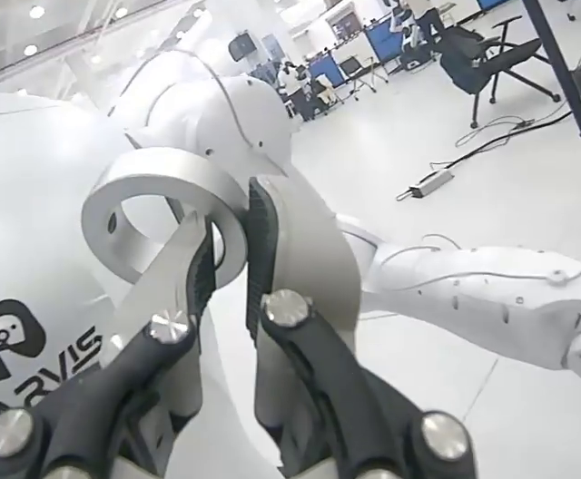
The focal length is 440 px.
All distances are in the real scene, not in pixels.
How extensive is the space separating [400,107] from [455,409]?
4.373 meters

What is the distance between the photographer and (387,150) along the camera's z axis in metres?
4.336

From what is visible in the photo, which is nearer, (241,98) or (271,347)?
(271,347)

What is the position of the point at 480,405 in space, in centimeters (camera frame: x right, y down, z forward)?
(61.1, 52.0, 151.2)

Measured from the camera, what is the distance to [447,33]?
3800 millimetres

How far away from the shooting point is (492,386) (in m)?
1.557

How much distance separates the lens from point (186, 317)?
8.8 centimetres

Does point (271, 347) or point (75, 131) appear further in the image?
point (75, 131)

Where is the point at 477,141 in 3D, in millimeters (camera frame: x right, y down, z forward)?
(1477, -778, 3562)

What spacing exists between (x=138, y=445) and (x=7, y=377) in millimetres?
154

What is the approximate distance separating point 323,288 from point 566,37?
4.645 m

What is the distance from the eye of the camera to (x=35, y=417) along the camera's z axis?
7.0cm

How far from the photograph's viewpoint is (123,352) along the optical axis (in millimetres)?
81

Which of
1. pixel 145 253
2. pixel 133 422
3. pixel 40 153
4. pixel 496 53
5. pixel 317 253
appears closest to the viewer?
pixel 133 422

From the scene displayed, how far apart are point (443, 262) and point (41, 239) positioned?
1.279 feet

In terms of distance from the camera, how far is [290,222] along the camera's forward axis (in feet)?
0.356

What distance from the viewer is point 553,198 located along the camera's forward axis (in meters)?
2.467

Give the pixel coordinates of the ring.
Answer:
(162, 206)
